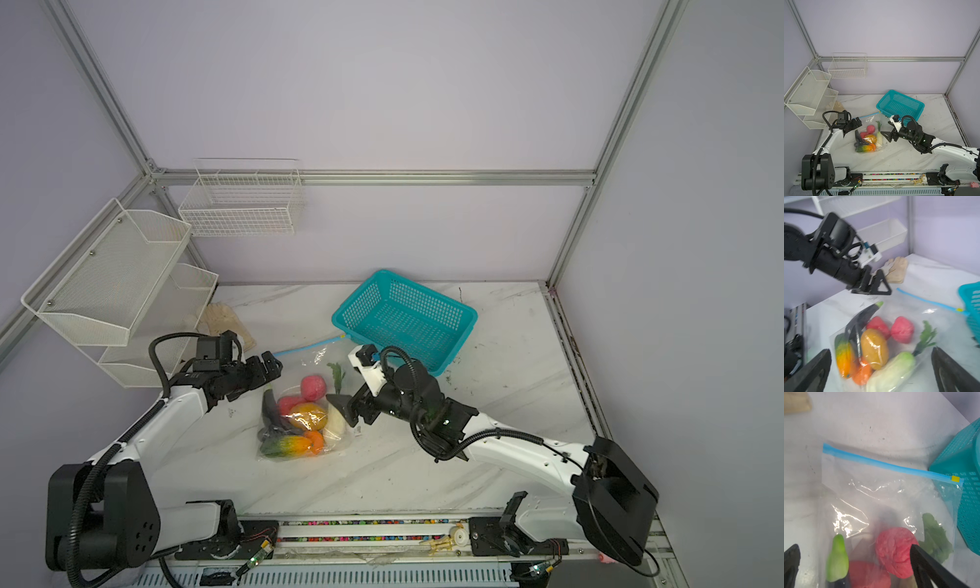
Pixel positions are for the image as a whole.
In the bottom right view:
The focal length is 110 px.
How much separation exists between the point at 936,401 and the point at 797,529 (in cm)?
44.5

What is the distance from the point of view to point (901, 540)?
184 mm

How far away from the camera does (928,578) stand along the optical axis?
9.0 cm

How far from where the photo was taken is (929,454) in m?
0.310

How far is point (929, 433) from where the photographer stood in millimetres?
318

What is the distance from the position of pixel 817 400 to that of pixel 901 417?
17.8 centimetres

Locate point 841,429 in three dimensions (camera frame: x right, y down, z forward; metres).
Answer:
(-0.070, -0.098, 0.181)

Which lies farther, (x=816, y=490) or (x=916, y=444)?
(x=916, y=444)

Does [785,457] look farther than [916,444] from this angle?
No

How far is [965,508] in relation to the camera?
0.962 ft

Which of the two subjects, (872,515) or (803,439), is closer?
(803,439)

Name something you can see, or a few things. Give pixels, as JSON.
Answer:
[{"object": "zip-top bag", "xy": [871, 497]}]

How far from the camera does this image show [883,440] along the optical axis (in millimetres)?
231

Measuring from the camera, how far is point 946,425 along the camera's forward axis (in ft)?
1.198

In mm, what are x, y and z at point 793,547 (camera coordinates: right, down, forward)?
(-69, 43, 74)

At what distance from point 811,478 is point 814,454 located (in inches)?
1.45

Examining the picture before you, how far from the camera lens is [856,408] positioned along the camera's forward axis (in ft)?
0.658

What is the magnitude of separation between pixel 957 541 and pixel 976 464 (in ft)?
0.797
